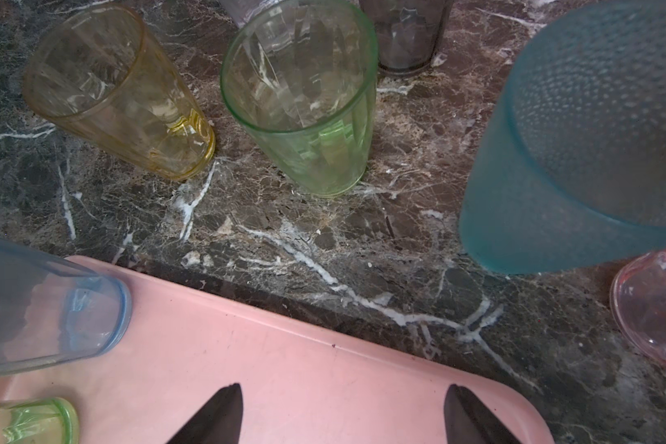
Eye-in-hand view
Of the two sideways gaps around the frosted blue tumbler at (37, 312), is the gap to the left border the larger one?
no
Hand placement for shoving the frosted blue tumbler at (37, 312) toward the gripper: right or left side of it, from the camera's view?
left
